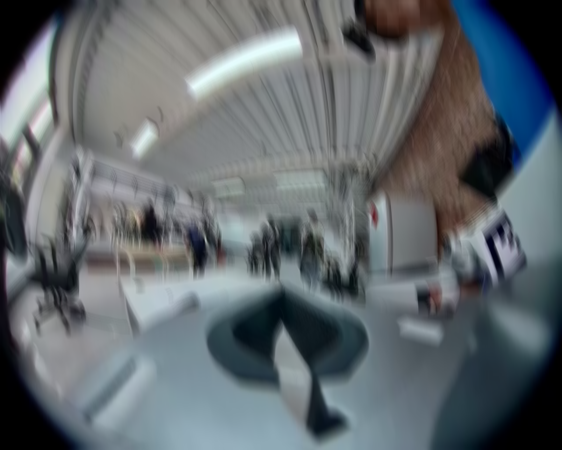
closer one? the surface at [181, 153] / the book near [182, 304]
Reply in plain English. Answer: Comparing how far the surface at [181, 153] and the book near [182, 304] are from the camera, the nearer is the book near [182, 304].
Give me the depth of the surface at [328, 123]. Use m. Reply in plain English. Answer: The photo places the surface at [328, 123] at a depth of 1.70 meters.
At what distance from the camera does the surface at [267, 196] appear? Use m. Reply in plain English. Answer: The surface at [267, 196] lies at roughly 5.00 meters from the camera.
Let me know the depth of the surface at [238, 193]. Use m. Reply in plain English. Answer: Along the camera's viewing axis, the surface at [238, 193] is 5.18 meters out.
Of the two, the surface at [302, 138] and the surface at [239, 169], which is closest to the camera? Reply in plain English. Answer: For the surface at [302, 138] versus the surface at [239, 169], closer to the camera is the surface at [302, 138].
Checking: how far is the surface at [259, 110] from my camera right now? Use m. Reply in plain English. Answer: From where the picture was taken, the surface at [259, 110] is about 1.56 meters away.
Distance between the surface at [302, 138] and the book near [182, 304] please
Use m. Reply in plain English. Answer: The 3D distance between the surface at [302, 138] and the book near [182, 304] comes to 2.62 meters.
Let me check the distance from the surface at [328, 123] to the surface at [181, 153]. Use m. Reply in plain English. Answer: The surface at [328, 123] and the surface at [181, 153] are 3.18 meters apart.
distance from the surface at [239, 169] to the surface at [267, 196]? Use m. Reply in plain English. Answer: From the surface at [239, 169] to the surface at [267, 196] it is 1.89 meters.
